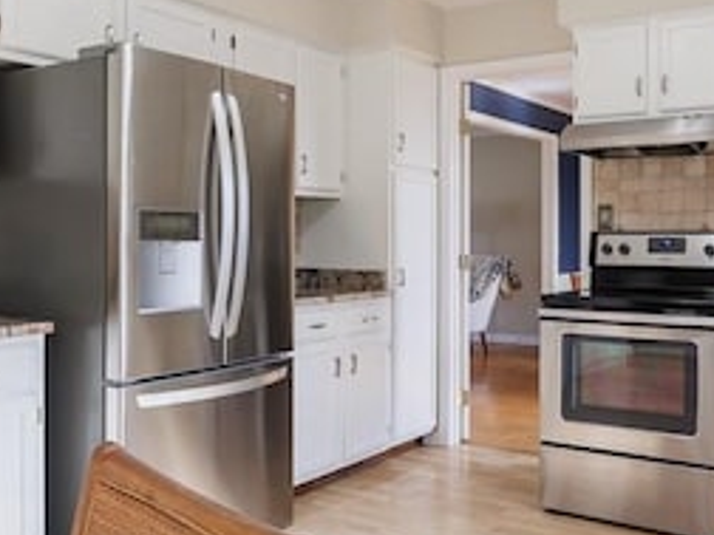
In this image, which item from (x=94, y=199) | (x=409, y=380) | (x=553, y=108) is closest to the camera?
(x=94, y=199)

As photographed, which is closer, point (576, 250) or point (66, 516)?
point (66, 516)

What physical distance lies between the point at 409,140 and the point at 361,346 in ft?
3.43

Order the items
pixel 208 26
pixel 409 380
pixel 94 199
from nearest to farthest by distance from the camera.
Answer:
pixel 94 199, pixel 208 26, pixel 409 380

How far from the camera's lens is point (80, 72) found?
2.68 meters

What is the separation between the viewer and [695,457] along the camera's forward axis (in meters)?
2.88

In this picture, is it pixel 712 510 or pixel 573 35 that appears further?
pixel 573 35

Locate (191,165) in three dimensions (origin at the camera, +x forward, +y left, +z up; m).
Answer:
(2.81, 0.51, 0.33)

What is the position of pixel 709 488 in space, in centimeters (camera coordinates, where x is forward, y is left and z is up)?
(285, -126, -79)

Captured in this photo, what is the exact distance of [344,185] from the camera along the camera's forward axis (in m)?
4.15

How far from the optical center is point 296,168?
3.54 m

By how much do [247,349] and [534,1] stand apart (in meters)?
2.27

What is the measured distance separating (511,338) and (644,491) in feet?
17.9

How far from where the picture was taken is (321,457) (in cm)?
365

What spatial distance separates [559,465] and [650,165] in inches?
56.2

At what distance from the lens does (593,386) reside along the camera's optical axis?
3.15m

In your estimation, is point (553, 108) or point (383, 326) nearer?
point (383, 326)

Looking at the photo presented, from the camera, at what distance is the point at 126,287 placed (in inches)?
104

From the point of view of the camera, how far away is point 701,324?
2.85 meters

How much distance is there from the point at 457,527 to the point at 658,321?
1080mm

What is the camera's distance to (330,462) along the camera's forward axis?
12.1 feet

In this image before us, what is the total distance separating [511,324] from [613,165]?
15.6 feet

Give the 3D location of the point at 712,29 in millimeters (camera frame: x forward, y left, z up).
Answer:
(3124, -1408, 941)
